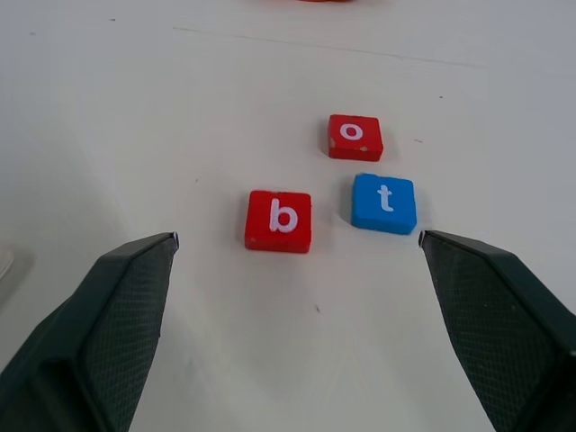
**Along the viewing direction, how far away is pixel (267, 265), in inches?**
Around 7 in.

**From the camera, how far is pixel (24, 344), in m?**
Around 0.06 m.

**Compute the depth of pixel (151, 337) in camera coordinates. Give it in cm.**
Around 8 cm.

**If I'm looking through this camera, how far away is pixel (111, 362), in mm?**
Around 64 mm.

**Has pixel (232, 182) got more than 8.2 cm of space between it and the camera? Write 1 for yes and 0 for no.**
1

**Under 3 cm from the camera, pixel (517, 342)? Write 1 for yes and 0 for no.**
0

